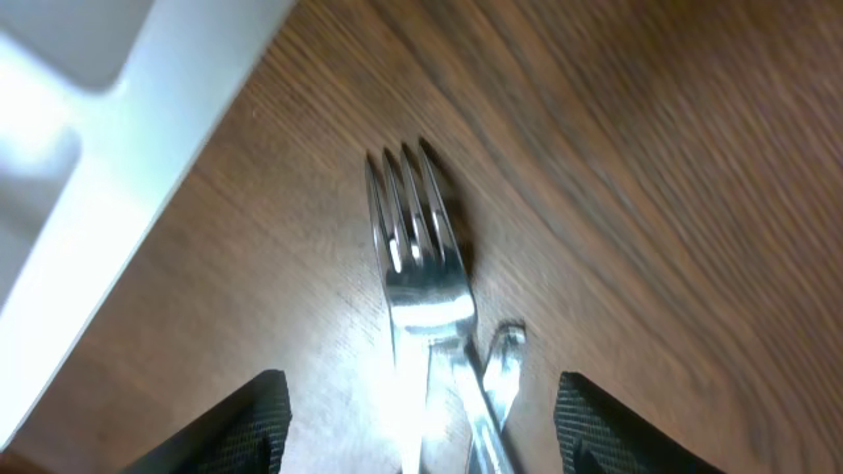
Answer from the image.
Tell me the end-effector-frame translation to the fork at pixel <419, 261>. 0.0 cm right, 0.5 cm up and 5.2 cm forward
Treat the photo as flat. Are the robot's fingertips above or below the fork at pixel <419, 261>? below
